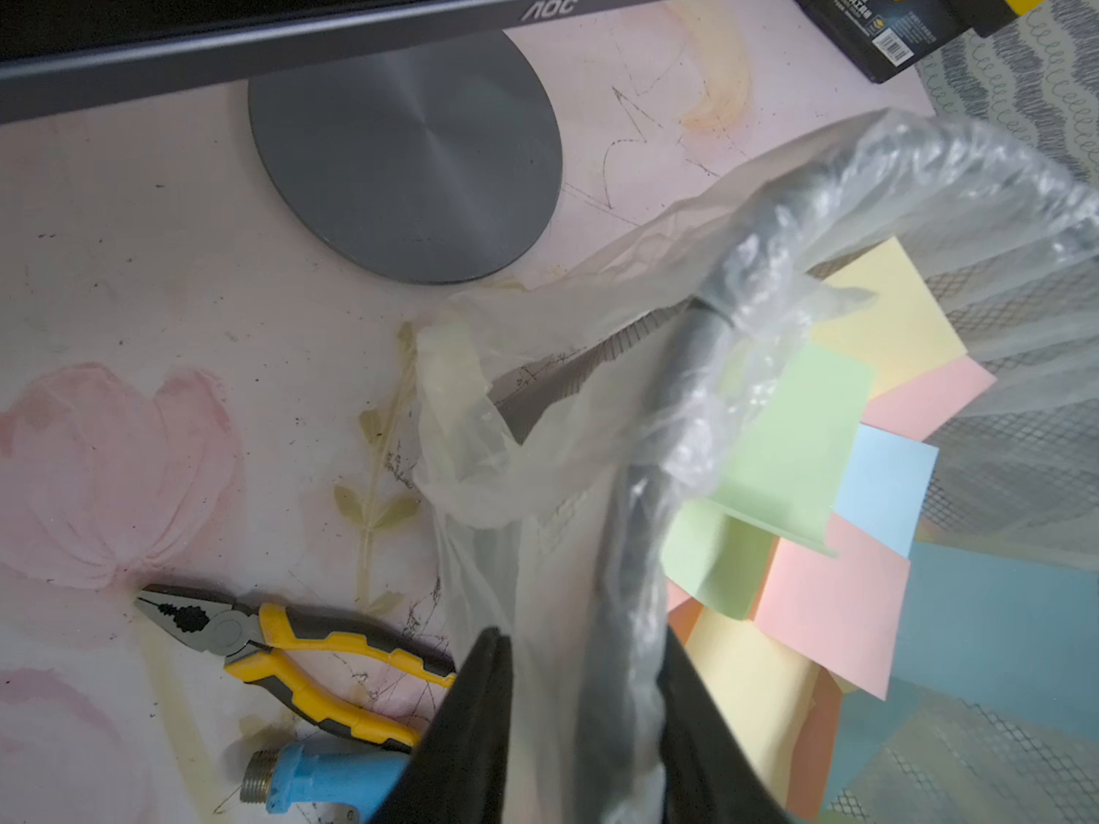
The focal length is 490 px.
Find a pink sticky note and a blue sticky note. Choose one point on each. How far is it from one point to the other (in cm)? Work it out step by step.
Pink sticky note: pixel (829, 600), depth ~ 18.1 cm
Blue sticky note: pixel (1000, 639), depth ~ 19.1 cm
Difference across the image ~ 7.5 cm
Depth difference = 19.1 - 18.1 = 1.0 cm
Distance = sqrt(difference across the image**2 + depth difference**2) = sqrt(7.5**2 + 1.0**2) = 7.6 cm
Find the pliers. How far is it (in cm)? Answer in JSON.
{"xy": [222, 628], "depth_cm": 24.7}
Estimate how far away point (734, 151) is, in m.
0.456
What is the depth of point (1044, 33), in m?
0.570
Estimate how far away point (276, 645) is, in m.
0.254
